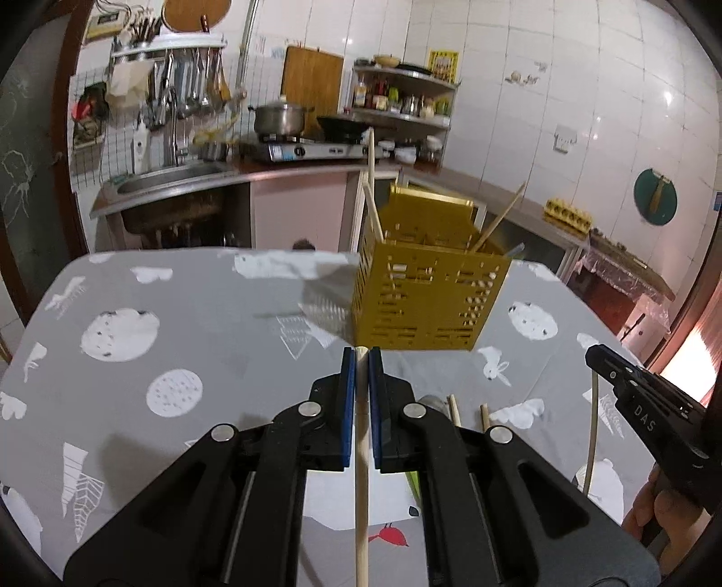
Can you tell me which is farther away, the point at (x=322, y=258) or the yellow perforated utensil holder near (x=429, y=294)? Farther: the point at (x=322, y=258)
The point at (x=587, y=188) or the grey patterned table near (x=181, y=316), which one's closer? The grey patterned table near (x=181, y=316) is the nearer one.
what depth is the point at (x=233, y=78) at It's 1.027 m away.
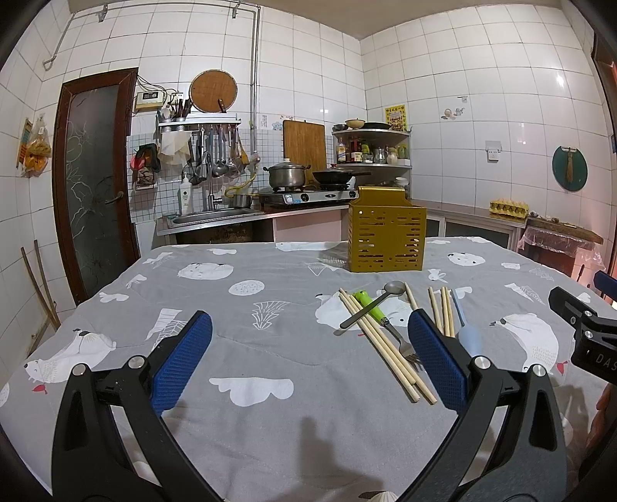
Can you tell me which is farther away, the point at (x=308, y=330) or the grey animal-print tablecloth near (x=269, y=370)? Farther: the point at (x=308, y=330)
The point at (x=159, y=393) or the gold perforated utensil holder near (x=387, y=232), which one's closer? The point at (x=159, y=393) is the nearer one.
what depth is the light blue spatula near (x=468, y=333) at It's 0.231 m away.
